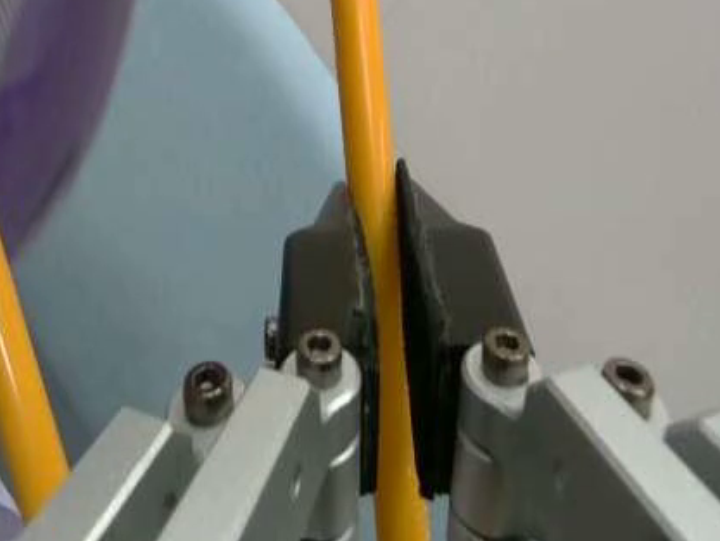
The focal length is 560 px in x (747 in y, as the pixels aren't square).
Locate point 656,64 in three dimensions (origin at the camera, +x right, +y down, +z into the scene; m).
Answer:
(0.301, -0.157, 0.580)

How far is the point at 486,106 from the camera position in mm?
627

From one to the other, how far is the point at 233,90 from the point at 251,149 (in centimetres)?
5.1

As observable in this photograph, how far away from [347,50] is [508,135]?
53.3 cm

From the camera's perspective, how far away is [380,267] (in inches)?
4.84

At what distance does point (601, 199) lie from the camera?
608 mm

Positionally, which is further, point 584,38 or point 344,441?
point 584,38

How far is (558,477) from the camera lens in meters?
0.077

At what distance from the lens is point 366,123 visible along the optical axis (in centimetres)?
12.3

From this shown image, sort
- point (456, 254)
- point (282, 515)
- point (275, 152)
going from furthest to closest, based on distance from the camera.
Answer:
point (275, 152) → point (456, 254) → point (282, 515)

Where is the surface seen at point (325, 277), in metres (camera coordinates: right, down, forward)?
(-0.006, 0.001, 0.103)

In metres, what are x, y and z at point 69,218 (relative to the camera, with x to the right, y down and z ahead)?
(-0.322, -0.043, 0.599)

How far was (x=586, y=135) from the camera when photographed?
0.604 metres

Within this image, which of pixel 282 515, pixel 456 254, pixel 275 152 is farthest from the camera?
pixel 275 152

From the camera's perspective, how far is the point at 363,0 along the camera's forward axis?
0.401ft

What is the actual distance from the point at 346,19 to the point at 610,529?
0.296ft

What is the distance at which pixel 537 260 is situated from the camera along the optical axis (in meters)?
0.631

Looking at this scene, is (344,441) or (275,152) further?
(275,152)

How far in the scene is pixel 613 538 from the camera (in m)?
0.067

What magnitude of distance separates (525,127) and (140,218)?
423 mm

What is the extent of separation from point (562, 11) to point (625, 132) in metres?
0.116

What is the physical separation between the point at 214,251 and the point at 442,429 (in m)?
0.500
